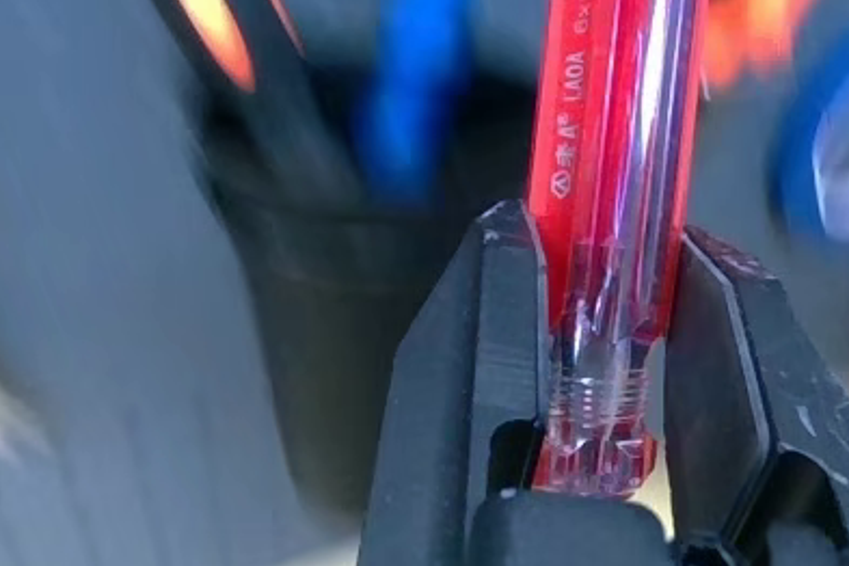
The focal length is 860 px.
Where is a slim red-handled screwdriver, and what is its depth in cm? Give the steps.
Location: (614, 113)
Endpoints: (533, 172), (687, 189)
Size in the image = √((687 − 533)² + (189 − 172)²) = 155 px
True size ≈ 2.2 cm
Depth = focal length × true size / size in the image = 860 × 2.2 / 155 = 12.2 cm
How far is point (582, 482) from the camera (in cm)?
11.8
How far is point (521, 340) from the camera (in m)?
0.092
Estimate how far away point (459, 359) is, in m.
0.090
